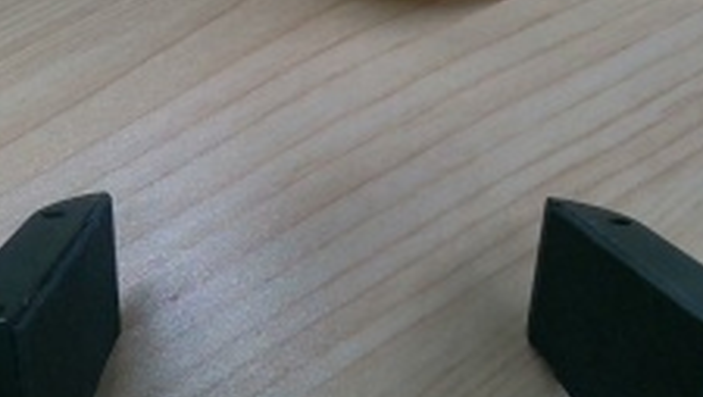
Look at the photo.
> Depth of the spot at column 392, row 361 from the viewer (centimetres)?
~10.5 centimetres
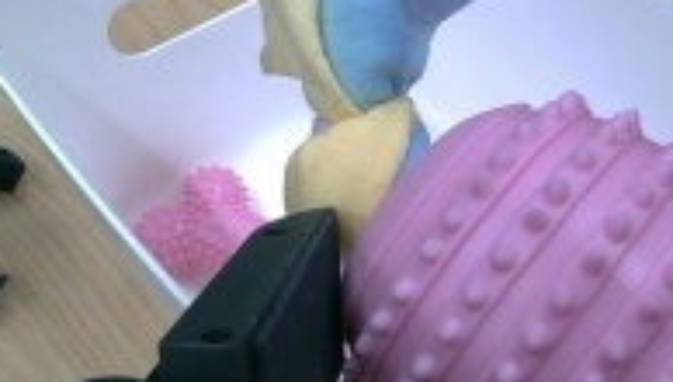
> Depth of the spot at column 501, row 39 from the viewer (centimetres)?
~32.7 centimetres
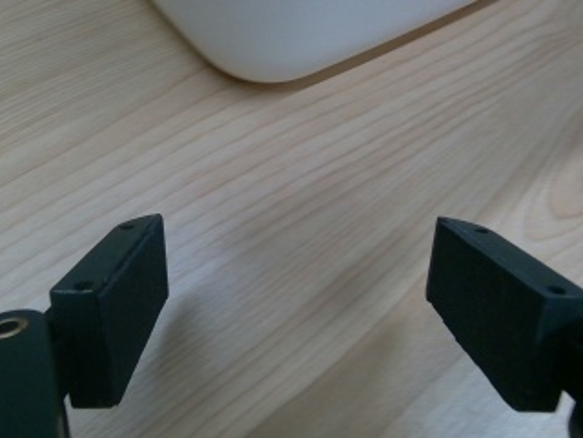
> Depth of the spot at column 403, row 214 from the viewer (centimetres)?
~13.6 centimetres
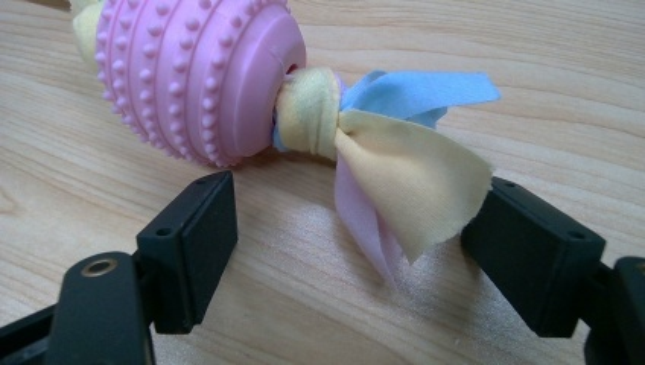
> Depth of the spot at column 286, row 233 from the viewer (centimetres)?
~10.3 centimetres
